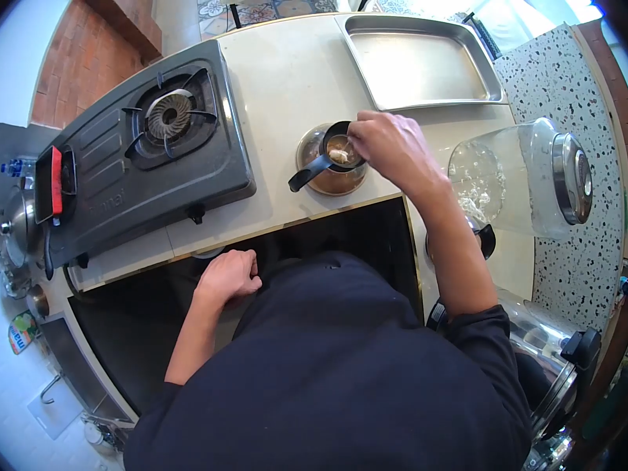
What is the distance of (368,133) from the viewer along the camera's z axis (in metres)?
0.288

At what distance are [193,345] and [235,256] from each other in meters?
0.184

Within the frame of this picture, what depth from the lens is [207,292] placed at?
14.13 inches

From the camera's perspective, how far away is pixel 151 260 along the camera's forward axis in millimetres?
528

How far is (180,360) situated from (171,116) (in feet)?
1.591

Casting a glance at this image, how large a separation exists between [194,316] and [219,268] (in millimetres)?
96

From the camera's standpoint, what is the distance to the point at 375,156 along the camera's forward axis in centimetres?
29.9

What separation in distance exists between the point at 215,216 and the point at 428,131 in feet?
1.927

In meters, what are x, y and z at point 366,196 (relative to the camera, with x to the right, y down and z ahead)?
(0.129, -0.096, 0.572)

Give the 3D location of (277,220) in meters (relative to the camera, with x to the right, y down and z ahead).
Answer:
(-0.085, -0.035, 0.557)

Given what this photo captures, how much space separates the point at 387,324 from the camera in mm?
281

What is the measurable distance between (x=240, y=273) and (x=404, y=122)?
1.159 feet

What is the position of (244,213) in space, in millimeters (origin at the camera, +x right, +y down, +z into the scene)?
(-162, -53, 549)

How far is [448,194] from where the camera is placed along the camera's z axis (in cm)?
26.1

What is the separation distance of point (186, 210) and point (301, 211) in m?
0.258

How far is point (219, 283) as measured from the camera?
369mm

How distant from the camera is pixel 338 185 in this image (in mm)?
512

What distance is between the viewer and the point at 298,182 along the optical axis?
388 mm
